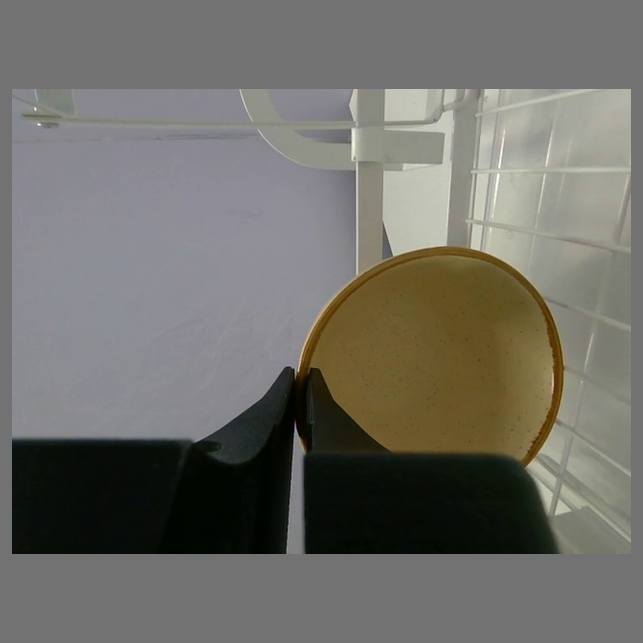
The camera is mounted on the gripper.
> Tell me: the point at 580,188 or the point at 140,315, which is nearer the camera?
The point at 580,188.
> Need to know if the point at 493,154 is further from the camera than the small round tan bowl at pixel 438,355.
Yes.
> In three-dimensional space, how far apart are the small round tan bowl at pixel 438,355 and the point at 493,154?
Approx. 6 inches.
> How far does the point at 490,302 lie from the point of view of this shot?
Approx. 6 inches.
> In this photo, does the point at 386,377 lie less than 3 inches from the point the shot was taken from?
No.
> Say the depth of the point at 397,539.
Approx. 1 inch.
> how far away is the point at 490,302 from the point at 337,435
Approx. 6 inches.
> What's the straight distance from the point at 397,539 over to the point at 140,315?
Approx. 16 inches.
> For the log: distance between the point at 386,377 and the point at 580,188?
Approx. 6 inches.
